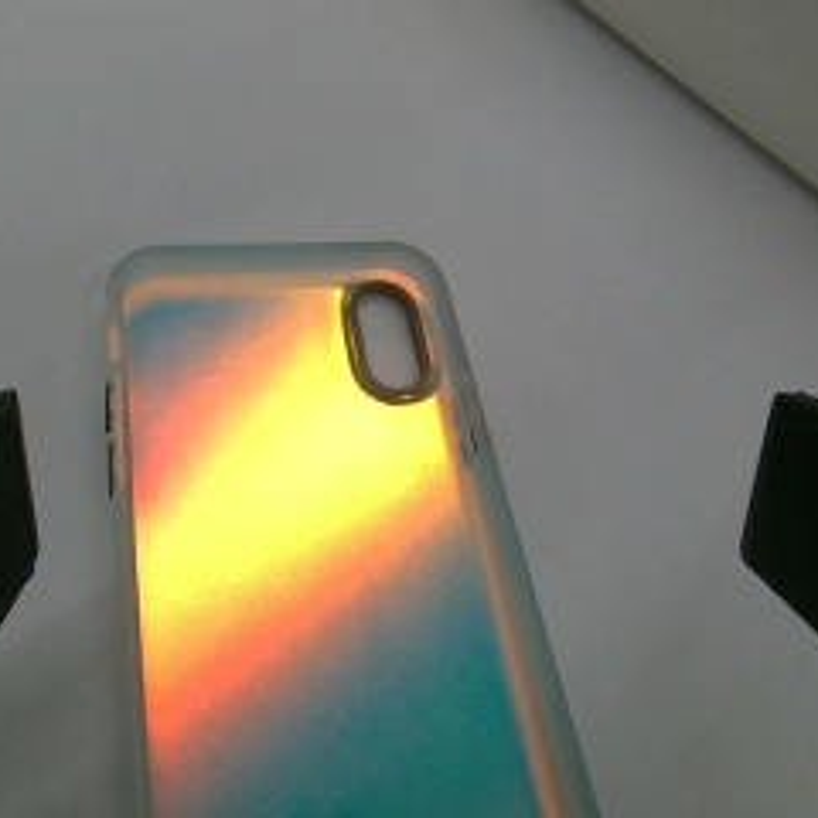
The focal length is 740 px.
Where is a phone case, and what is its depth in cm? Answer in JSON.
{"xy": [352, 690], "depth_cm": 13.0}
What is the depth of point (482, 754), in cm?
12.9
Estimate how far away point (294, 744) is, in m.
0.124
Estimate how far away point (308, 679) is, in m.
0.130
